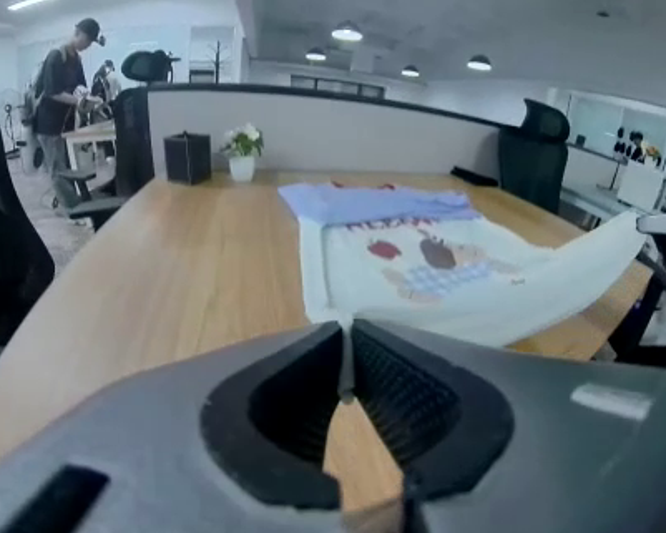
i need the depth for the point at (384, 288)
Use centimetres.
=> 33.8
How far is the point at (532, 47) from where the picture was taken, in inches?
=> 113.9
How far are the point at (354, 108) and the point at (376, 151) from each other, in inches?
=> 7.0
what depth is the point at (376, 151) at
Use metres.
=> 0.814
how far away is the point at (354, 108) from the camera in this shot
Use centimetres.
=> 69.8
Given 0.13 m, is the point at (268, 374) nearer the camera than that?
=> yes
